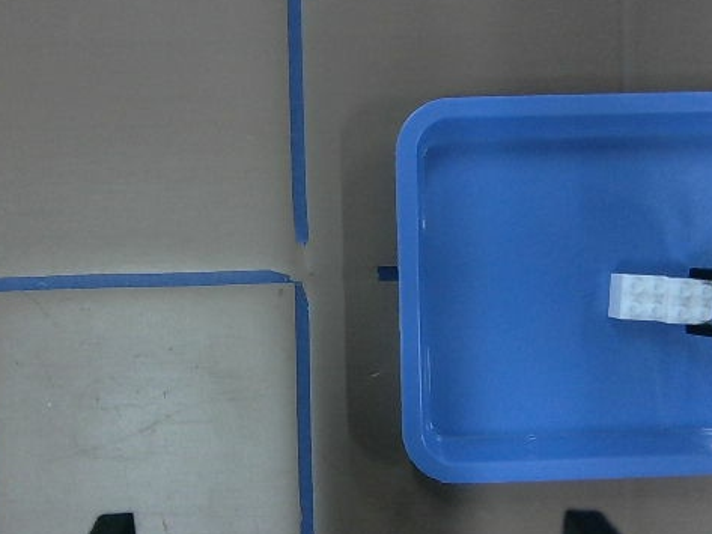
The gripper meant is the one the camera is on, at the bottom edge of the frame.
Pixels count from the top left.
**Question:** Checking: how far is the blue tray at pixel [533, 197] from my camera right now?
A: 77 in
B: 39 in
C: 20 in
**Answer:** C

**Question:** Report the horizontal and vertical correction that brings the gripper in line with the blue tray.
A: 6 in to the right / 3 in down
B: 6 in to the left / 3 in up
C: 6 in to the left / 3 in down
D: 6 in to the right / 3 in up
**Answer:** D

